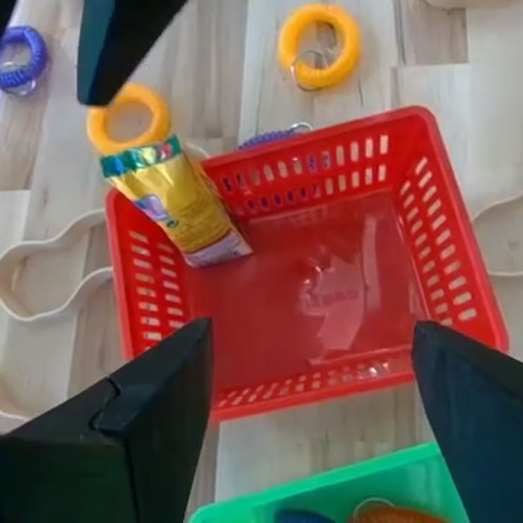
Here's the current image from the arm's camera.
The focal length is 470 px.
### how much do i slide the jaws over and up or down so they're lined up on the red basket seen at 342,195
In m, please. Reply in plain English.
To face the red basket seen at 342,195 head-on, the hand should translate 0.028 m right and 0.004 m up.

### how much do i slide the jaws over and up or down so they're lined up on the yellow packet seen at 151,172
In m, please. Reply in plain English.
To face the yellow packet seen at 151,172 head-on, the hand should translate 0.058 m left and 0.026 m up.

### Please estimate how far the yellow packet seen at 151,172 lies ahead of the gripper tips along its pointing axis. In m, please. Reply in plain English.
The forward distance from the fingertips along the gripper's axis to the yellow packet seen at 151,172 is 0.096 m.

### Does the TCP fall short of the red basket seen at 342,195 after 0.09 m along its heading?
Yep

